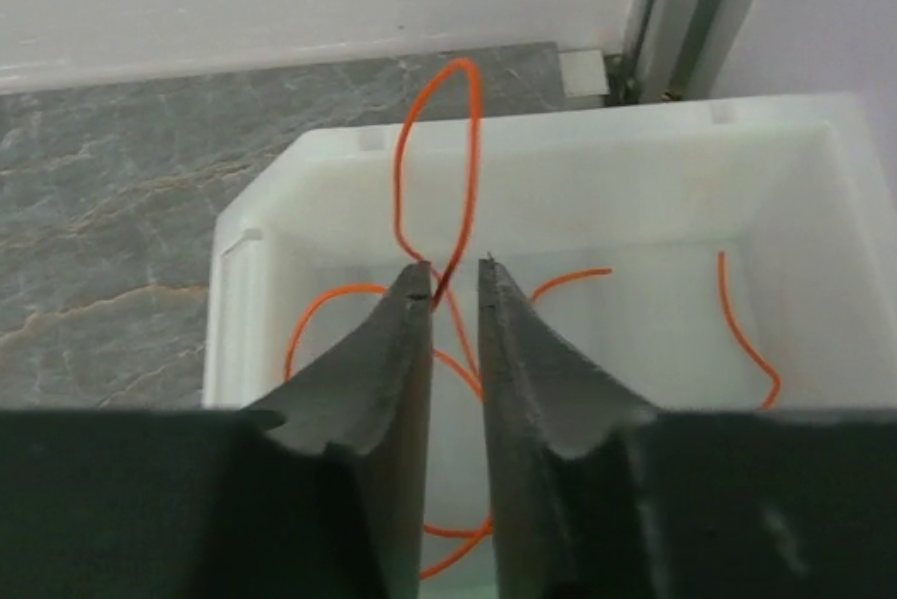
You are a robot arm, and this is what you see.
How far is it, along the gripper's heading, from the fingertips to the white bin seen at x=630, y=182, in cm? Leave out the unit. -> 5.2
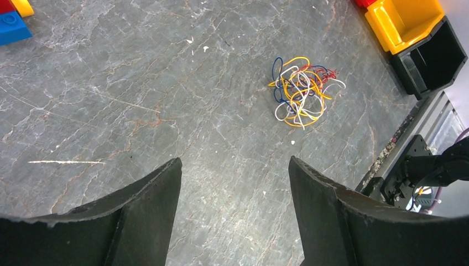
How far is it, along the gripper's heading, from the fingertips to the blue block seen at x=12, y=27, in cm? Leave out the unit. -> 14.1
